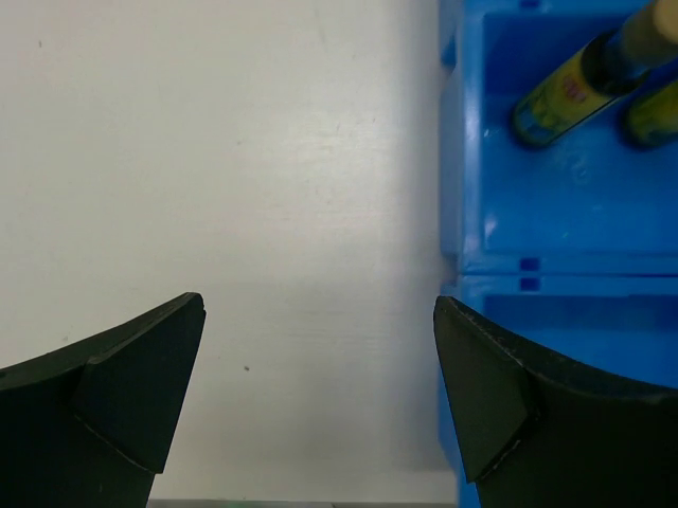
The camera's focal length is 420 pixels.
When the spot at pixel (45, 359) and the spot at pixel (424, 19) are compared by distance to the camera, the closer is the spot at pixel (45, 359).
The camera is separated from the spot at pixel (373, 273) by three hundred thirty-four millimetres.
The Euclidean distance from the spot at pixel (373, 273) to the spot at pixel (45, 359) measures two hundred sixty-four millimetres.
Measured from the camera, the farther of the spot at pixel (150, 405) and the spot at pixel (16, 328) is the spot at pixel (16, 328).
From the viewpoint of this photo, the spot at pixel (219, 458) is three hundred forty-one millimetres away.
